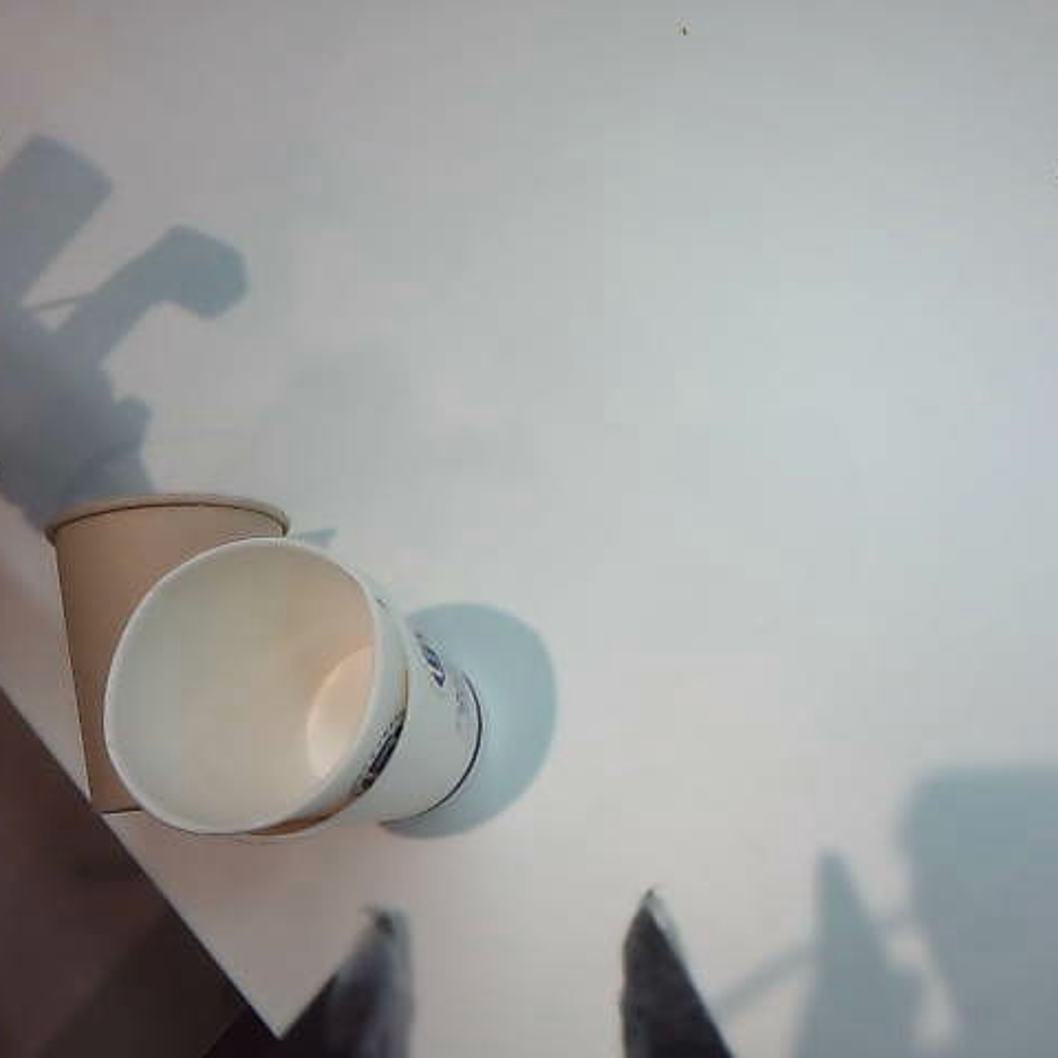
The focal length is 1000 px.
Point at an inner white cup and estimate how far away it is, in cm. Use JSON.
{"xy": [258, 677], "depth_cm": 31.7}
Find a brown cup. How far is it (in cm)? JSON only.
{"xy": [115, 545], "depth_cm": 31.6}
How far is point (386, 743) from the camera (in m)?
0.26
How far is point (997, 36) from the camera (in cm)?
38.6
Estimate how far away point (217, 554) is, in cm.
26.4
